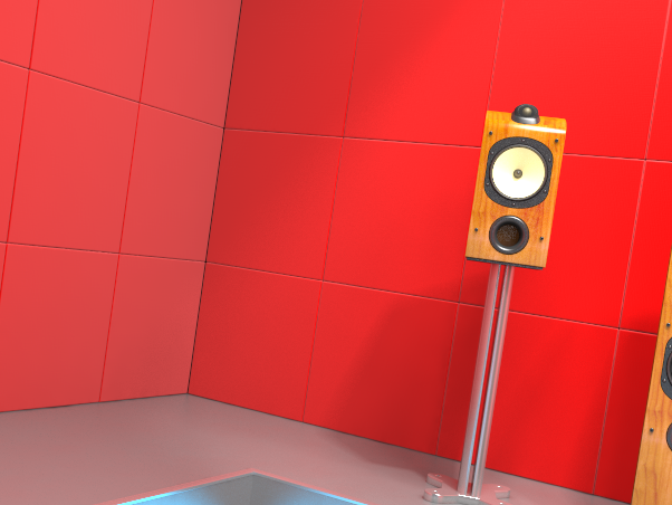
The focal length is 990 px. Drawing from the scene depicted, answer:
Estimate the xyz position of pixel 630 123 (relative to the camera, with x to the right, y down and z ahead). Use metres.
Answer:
(0.86, -0.38, 3.00)

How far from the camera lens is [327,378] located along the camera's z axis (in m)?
3.41

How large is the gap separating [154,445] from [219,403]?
2.73 feet

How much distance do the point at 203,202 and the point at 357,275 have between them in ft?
2.16

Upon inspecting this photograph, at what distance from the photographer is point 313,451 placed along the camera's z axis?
298cm

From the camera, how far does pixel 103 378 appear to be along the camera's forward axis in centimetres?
323

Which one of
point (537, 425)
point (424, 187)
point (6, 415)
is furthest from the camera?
point (424, 187)

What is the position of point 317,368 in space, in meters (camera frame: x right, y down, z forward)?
(-0.06, 0.40, 3.43)

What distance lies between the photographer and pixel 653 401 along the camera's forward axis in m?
2.38

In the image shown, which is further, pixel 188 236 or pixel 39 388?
pixel 188 236

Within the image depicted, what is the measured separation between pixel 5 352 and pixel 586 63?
194 cm

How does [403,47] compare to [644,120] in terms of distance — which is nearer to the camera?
[644,120]

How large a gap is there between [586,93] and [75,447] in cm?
182

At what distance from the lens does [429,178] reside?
3.28 meters

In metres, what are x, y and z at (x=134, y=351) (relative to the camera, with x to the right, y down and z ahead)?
(-0.69, 0.34, 3.36)

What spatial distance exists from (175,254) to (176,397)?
53 cm

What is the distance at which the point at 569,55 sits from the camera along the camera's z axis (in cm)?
310

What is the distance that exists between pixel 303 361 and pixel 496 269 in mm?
1041

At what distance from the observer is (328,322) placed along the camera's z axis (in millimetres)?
3419

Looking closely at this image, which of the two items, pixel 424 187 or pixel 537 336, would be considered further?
pixel 424 187

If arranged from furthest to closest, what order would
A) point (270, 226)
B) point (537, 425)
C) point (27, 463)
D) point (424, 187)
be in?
point (270, 226)
point (424, 187)
point (537, 425)
point (27, 463)

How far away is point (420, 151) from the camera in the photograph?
3.30 metres

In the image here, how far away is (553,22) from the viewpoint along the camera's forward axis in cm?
313
